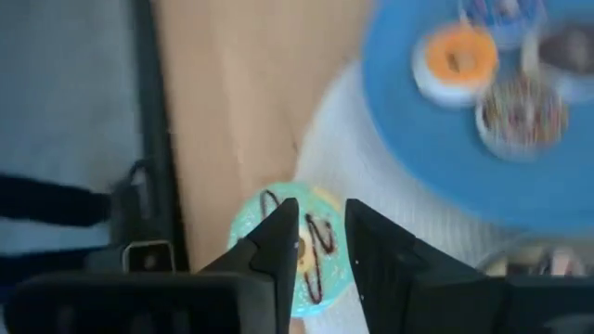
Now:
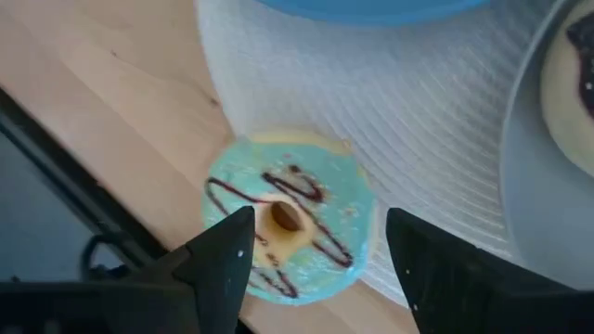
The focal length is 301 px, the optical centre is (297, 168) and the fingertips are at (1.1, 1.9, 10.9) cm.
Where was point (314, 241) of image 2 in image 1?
[306, 274]
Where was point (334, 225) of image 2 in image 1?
[326, 273]
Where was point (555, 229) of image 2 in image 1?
out of view
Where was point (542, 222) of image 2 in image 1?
out of view
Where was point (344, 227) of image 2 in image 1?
[331, 278]
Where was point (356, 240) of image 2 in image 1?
[331, 291]
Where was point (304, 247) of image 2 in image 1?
[299, 273]
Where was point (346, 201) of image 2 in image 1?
[343, 264]
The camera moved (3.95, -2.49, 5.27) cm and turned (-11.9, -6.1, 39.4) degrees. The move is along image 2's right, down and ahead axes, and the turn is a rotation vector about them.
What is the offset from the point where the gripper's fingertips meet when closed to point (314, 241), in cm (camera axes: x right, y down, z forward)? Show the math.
In image 1: (306, 274)
Lens distortion: small
With the camera's turn undone = (306, 274) rotated by (11.9, 6.1, -39.4) degrees = (379, 174)
Disparity in y = 174 - 241 = -67 px
Pixels from centre = 174 - 168 = 6 px
Depth = (focal length · move down - pixels from centre · move ahead) / disparity = (301 · (-2.49) - 6 · 5.27) / (-67) = (-749.49 - 31.62) / (-67) = -781.11 / (-67) = 11.7 cm
Right of the camera = (x - centre x) · depth / focal length = (314 - 297) · 11.7 / 301 = 0.7 cm
Down from the camera = (y - centre y) · depth / focal length = (241 - 168) · 11.7 / 301 = 2.8 cm
Offset = (right, down, depth) - fingertips = (0.7, 2.8, 11.7) - (1.1, 1.9, 10.9) = (-0.4, 0.9, 0.8) cm
Between the fingers? maybe
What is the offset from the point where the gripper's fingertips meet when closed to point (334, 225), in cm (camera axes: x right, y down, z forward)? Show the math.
In image 1: (326, 273)
Lens distortion: small
With the camera's turn undone = (326, 273) rotated by (11.9, 6.1, -39.4) degrees = (394, 162)
Disparity in y = 162 - 225 = -63 px
Pixels from centre = 162 - 168 = -6 px
Depth = (focal length · move down - pixels from centre · move ahead) / disparity = (301 · (-2.49) - (-6) · 5.27) / (-63) = (-749.49 - (-31.62)) / (-63) = -717.87 / (-63) = 11.4 cm
Right of the camera = (x - centre x) · depth / focal length = (334 - 297) · 11.4 / 301 = 1.4 cm
Down from the camera = (y - centre y) · depth / focal length = (225 - 168) · 11.4 / 301 = 2.2 cm
Offset = (right, down, depth) - fingertips = (1.4, 2.2, 11.4) - (1.1, 1.9, 10.9) = (0.3, 0.3, 0.5) cm
Between the fingers? yes
